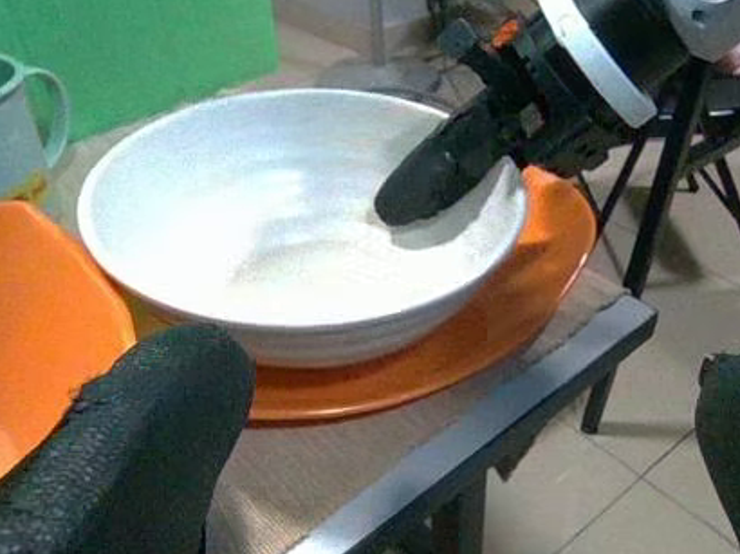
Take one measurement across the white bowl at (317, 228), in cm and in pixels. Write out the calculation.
Physical size ≈ 16.2 cm
Endpoints: (80, 228), (520, 228)
Apparent size = 520 - 80 = 440 px
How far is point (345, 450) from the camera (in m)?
0.287
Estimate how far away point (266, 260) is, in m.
0.338
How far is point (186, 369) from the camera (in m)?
0.080
